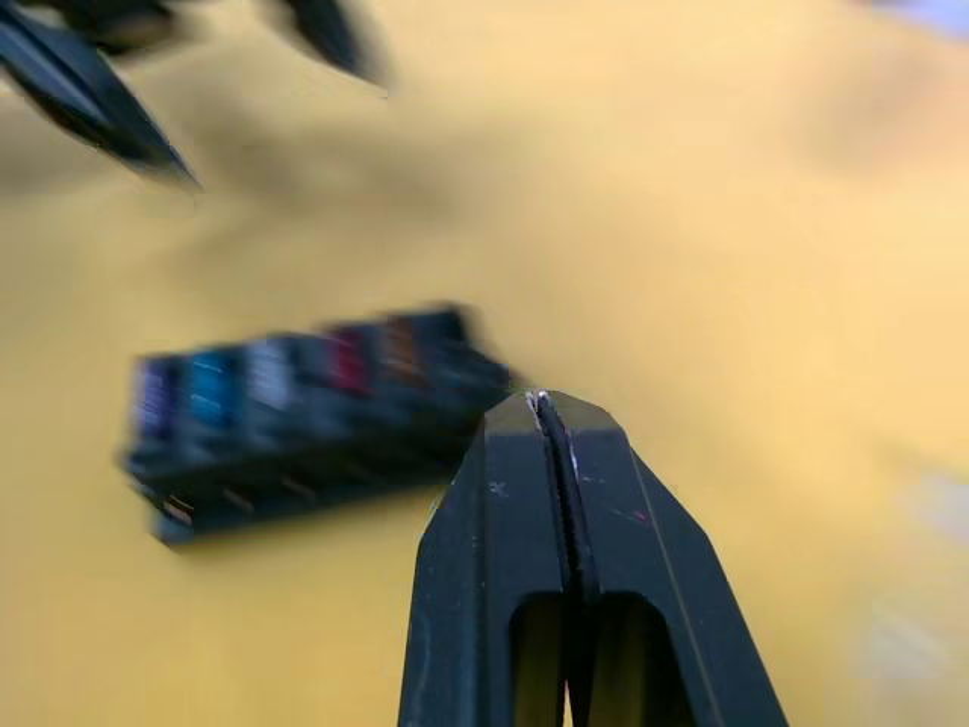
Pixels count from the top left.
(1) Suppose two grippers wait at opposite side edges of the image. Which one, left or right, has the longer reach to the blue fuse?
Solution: right
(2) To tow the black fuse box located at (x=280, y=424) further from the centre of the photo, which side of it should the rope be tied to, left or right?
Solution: left
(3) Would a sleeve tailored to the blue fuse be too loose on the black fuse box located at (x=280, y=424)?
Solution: no
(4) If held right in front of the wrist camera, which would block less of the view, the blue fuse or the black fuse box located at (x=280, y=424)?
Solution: the blue fuse
